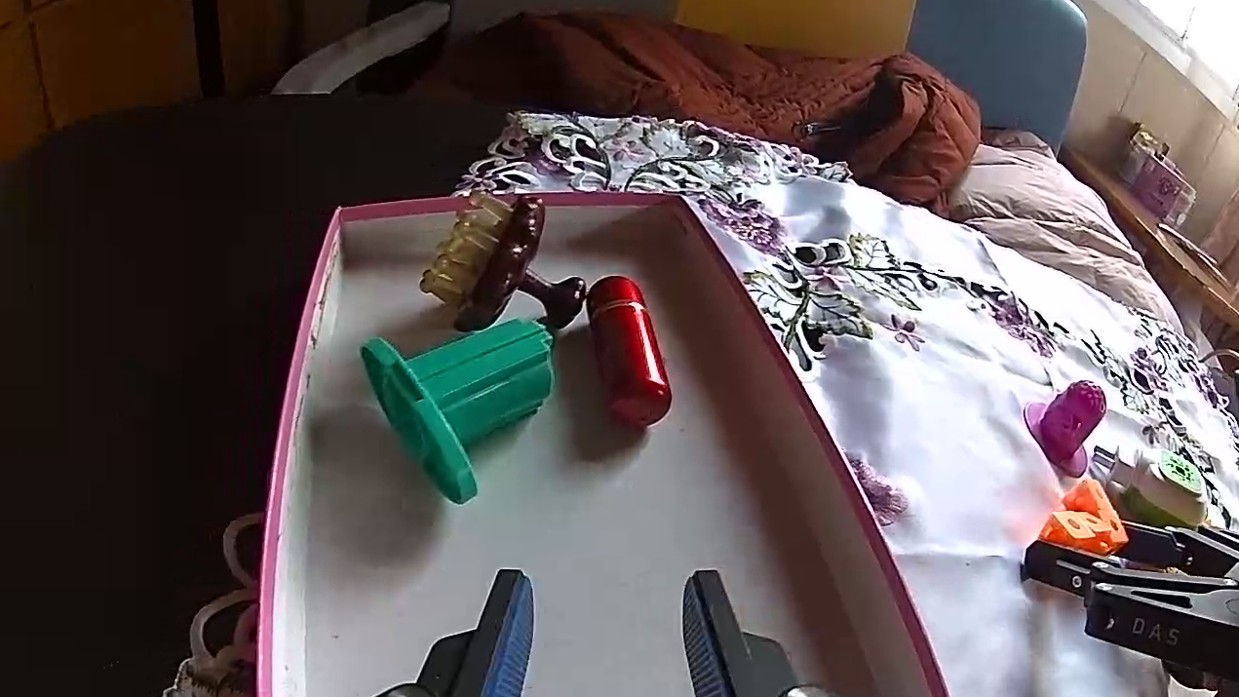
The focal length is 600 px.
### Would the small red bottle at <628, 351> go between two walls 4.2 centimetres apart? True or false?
True

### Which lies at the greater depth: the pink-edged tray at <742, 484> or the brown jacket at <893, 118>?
The brown jacket

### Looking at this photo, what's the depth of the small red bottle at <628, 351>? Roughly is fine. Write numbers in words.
Twenty-three centimetres

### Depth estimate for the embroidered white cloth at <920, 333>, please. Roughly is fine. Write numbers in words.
Thirty-two centimetres

